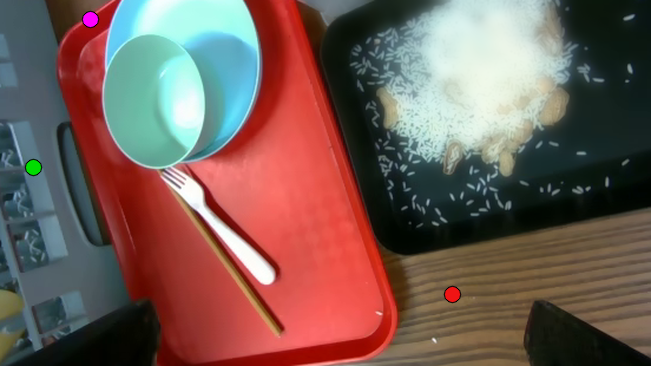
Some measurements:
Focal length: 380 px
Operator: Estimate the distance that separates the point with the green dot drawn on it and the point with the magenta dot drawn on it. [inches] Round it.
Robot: My estimate is 7 in.
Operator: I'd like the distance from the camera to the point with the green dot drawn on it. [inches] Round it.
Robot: The camera is 16 in from the point with the green dot drawn on it.
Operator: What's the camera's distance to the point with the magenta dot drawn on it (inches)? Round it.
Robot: Somewhere near 16 in.
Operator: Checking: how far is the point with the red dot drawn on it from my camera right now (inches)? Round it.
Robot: 12 in.
